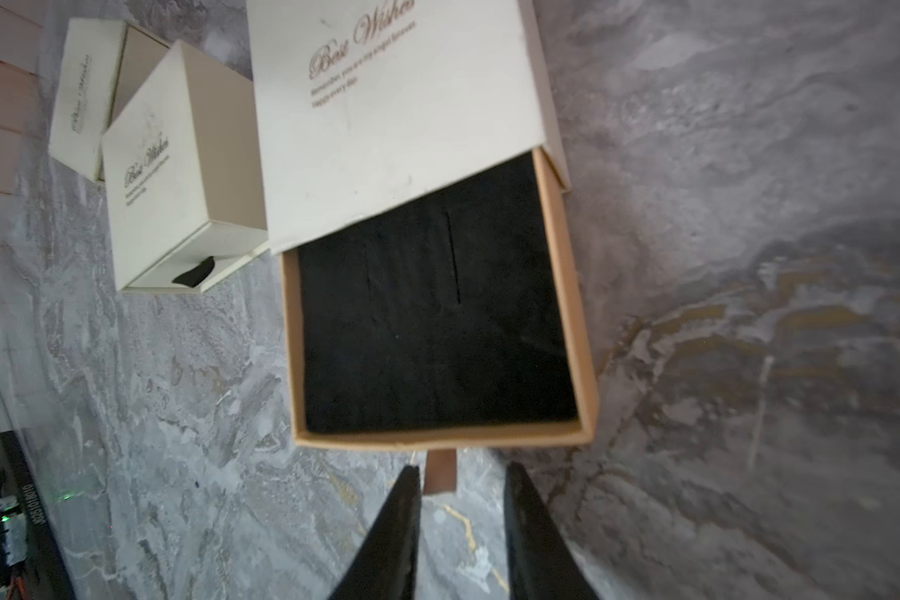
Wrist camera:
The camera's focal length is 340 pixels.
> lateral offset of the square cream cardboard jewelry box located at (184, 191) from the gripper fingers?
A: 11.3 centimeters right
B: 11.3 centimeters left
B
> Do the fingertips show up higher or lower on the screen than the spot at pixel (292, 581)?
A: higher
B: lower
A
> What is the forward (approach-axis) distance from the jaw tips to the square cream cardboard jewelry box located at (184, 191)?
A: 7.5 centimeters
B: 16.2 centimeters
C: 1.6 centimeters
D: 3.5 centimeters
A
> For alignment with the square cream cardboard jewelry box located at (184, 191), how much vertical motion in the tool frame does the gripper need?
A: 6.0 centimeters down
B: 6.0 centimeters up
B
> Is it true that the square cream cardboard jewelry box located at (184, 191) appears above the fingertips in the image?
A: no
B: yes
B
